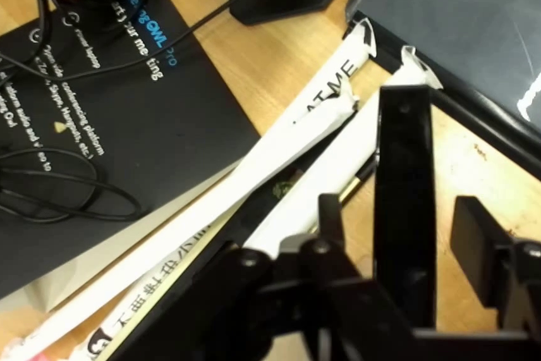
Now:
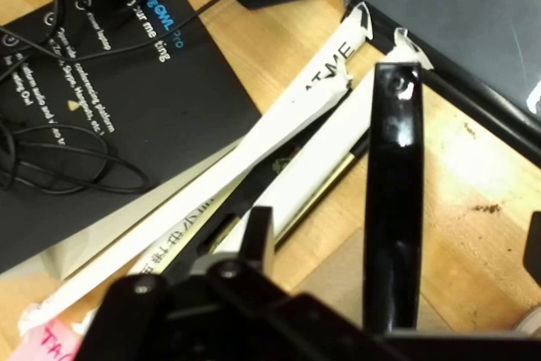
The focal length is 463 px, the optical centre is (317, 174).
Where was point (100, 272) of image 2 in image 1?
[89, 304]
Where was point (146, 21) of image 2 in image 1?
[137, 37]
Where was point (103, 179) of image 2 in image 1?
[92, 206]
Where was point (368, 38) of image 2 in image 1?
[372, 56]
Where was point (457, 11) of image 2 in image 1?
[464, 28]
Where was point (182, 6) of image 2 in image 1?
[176, 22]
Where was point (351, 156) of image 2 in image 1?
[356, 180]
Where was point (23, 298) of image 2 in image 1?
[6, 332]
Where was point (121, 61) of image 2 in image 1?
[111, 79]
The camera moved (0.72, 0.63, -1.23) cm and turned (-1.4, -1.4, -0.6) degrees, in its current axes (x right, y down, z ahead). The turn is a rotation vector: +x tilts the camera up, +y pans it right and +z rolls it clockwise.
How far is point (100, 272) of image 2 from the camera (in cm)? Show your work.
Same point in image 1: (89, 304)
Lens distortion: small
Without the rotation = (89, 304) rotated by (1.4, 1.4, 0.6) degrees = (103, 288)
Shift in y = 288 - 272 = 16 px
Pixels from centre = 288 - 174 = 114 px
Depth = (focal length · move down - pixels from centre · move ahead) / shift = (463 · 0.63 - 114 · (-1.23)) / 16 = (291.69 - (-140.22)) / 16 = 431.91 / 16 = 27.0 cm
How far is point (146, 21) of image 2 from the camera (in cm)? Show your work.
Same point in image 1: (137, 37)
Lens distortion: small
Without the rotation = (137, 37) rotated by (1.4, 1.4, 0.6) degrees = (150, 24)
Shift in x = 150 - 146 = 4 px, too small to triangulate
Depth by eye ≈ 29.0 cm
